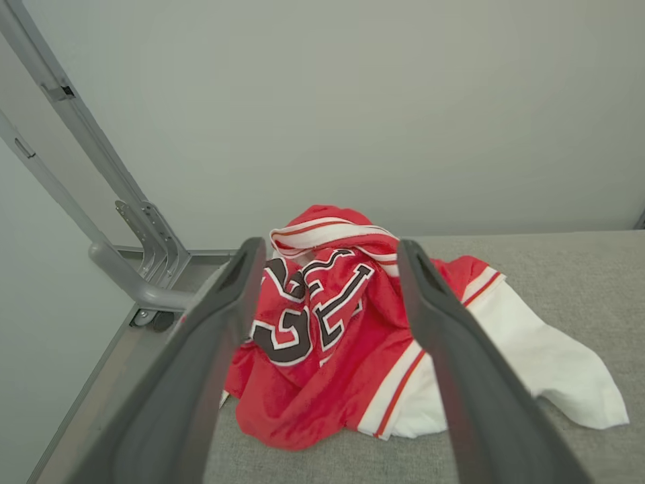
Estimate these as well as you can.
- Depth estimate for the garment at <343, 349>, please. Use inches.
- 8.8 inches
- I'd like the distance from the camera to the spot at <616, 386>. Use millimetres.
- 200 millimetres
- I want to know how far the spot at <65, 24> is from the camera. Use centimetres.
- 47.0 centimetres
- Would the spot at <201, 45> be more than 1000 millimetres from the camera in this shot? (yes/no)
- no
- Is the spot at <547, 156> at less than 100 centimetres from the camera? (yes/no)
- yes
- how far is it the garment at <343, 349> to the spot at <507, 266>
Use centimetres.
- 16.9 centimetres
